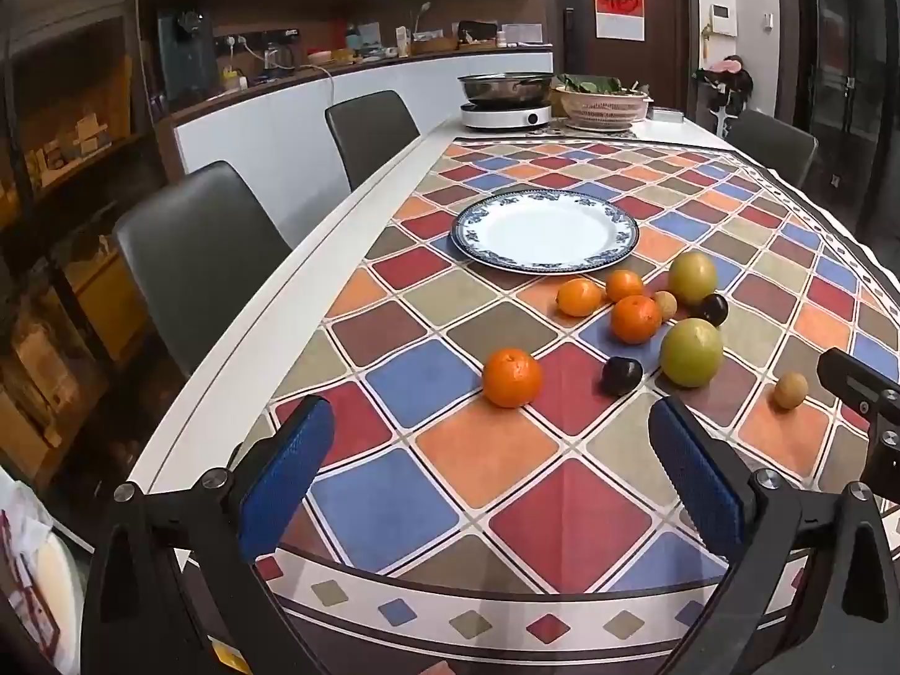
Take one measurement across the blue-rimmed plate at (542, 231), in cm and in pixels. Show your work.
Real size: about 21.9 cm
Opposite edges: (452, 226), (637, 237)
Apparent size = sqrt((637 - 452)^2 + (237 - 226)^2) = 185 px
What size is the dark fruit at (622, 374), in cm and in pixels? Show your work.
Real size: about 2.6 cm
Opposite edges: (618, 395), (626, 357)
Apparent size = sqrt((626 - 618)^2 + (395 - 357)^2) = 39 px
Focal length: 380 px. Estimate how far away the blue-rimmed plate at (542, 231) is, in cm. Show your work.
Depth = focal length * real size / apparent size = 380 * 21.9 / 185 = 45.0 cm
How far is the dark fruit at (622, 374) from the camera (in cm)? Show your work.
Depth = focal length * real size / apparent size = 380 * 2.6 / 39 = 25.3 cm
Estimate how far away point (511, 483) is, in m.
0.21
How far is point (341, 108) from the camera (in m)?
0.90
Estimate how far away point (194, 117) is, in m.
0.68
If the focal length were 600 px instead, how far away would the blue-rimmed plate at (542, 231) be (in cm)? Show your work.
Depth = focal length * real size / apparent size = 600 * 21.9 / 185 = 71.0 cm
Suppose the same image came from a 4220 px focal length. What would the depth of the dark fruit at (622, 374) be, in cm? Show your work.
Depth = focal length * real size / apparent size = 4220 * 2.6 / 39 = 281.3 cm
